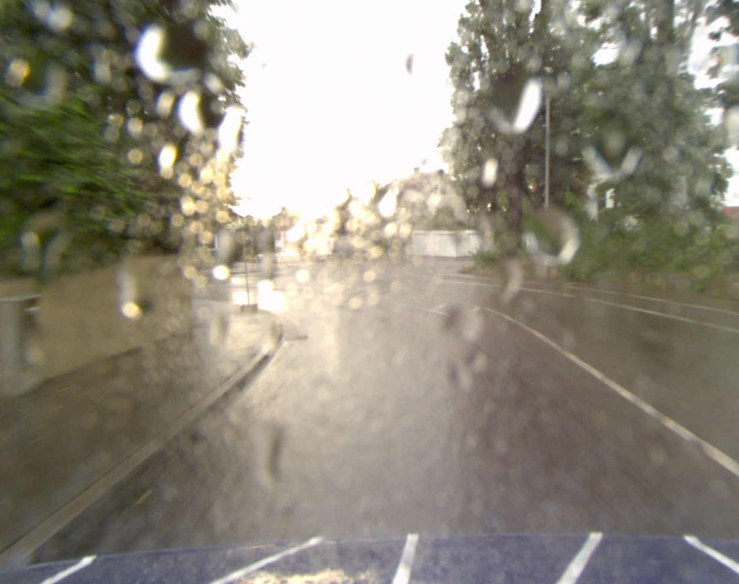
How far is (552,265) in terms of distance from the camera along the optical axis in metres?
24.6

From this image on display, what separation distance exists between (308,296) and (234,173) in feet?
38.9

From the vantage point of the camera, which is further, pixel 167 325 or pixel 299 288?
pixel 299 288

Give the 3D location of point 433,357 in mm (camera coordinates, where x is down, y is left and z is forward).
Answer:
(1012, -1057, 8486)

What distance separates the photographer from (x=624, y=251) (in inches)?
766

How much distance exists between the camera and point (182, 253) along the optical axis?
1144 cm

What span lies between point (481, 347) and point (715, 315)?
597 centimetres

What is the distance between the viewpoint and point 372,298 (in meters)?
20.9

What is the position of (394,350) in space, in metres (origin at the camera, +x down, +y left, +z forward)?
(1.01, -0.49, 9.57)

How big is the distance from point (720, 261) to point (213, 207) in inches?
532

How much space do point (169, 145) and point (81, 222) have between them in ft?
10.5

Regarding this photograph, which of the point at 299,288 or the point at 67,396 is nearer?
the point at 67,396

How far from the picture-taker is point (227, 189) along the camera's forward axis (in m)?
12.4

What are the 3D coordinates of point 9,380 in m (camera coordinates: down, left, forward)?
(0.95, 3.89, 6.35)

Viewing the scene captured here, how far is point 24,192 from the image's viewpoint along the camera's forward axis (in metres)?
6.32

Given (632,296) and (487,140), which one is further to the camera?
(487,140)

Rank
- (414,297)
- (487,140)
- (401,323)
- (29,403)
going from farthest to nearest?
(487,140) → (414,297) → (401,323) → (29,403)

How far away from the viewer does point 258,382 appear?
25.7 feet

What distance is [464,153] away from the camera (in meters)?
31.2

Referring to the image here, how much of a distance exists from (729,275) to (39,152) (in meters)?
15.7

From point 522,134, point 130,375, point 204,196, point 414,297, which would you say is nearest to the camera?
point 130,375

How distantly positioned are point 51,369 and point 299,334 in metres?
5.64

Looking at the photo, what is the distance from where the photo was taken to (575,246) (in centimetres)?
2247
